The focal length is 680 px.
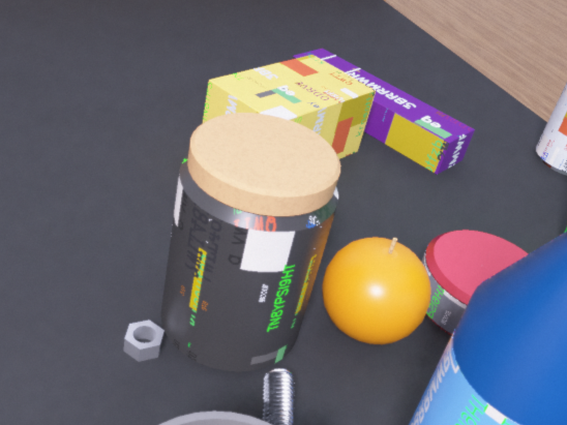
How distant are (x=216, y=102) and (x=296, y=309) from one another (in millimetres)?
222

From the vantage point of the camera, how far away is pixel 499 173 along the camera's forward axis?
0.63m

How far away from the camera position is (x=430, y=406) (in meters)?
0.27

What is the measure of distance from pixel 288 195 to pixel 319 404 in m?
0.13

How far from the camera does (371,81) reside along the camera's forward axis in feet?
2.15

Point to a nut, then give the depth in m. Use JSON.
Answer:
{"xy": [146, 333], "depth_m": 0.383}

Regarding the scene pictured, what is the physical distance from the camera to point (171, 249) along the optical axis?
35.9cm

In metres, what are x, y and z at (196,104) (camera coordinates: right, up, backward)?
(-0.080, 0.098, -0.618)

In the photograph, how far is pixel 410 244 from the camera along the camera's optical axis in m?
0.51

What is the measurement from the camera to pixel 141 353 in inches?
14.47

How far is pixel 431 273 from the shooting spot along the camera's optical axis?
432 mm

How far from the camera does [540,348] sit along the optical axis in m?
0.23

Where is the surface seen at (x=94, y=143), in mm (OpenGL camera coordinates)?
(-148, 55, -535)

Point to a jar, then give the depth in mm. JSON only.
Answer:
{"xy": [247, 239], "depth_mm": 318}

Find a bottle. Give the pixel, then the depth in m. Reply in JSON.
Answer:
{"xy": [535, 365], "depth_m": 0.225}
